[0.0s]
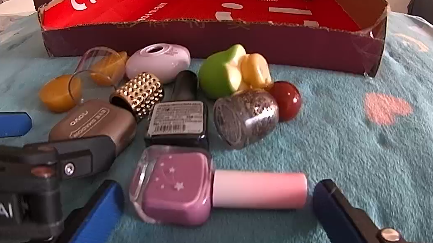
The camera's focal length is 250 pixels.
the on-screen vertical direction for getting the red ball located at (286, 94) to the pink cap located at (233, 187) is down
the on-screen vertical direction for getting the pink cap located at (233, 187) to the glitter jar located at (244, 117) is up
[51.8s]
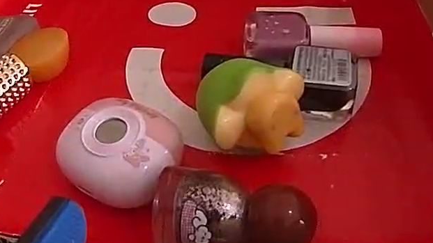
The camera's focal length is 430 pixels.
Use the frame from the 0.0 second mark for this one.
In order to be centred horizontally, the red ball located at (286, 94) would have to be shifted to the left.
